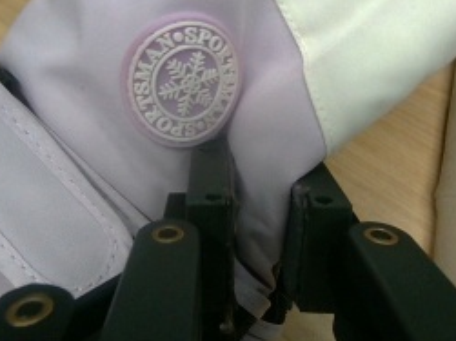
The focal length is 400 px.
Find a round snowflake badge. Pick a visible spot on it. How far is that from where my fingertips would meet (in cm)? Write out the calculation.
Where the fingertips would meet: pixel (243, 178), depth ≈ 11.2 cm
Round snowflake badge: pixel (182, 75), depth ≈ 8.3 cm
Forward = object depth - fingertip depth = 8.3 - 11.2 = -2.9 cm
Right of the fingertips ≈ -1.5 cm
Down from the fingertips ≈ -2.3 cm
Distance = √(forward² + right² + down²) = √((-2.9)² + (-1.5)² + (-2.3)²) = 4.0 cm
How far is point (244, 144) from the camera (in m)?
0.09
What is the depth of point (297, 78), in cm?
8.0
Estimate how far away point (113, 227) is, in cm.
7.9
